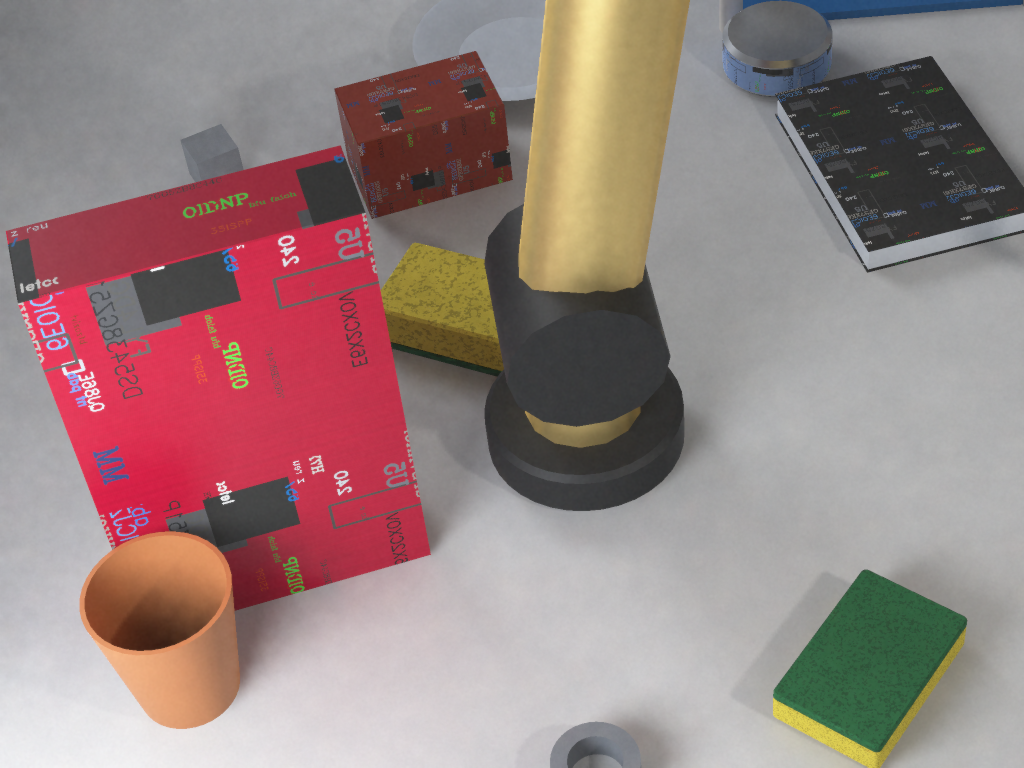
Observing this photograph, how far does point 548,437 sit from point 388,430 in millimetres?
140

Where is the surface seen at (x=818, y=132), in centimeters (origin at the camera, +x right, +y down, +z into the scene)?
(22.8, -18.7, 144.7)

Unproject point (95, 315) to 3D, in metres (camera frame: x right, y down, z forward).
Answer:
(-0.218, -0.036, 1.016)

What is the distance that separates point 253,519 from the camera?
1.161 meters

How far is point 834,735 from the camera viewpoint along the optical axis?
109.9 centimetres

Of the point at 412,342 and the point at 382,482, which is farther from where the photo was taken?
the point at 412,342

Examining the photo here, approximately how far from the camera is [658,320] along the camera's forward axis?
1.161 meters

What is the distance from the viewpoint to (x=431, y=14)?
159.3 centimetres

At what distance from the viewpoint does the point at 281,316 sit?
41.50 inches

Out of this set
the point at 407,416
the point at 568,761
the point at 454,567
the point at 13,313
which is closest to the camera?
the point at 568,761

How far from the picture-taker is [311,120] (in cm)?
154.2

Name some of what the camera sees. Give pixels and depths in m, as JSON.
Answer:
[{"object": "box", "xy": [231, 372], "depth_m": 1.072}]

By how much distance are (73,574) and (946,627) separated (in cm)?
54.7

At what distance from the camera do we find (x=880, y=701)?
110.0cm

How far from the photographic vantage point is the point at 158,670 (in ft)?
3.599

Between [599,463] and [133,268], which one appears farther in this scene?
[599,463]

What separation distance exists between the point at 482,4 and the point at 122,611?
2.202 feet

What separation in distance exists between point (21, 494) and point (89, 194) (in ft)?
0.989
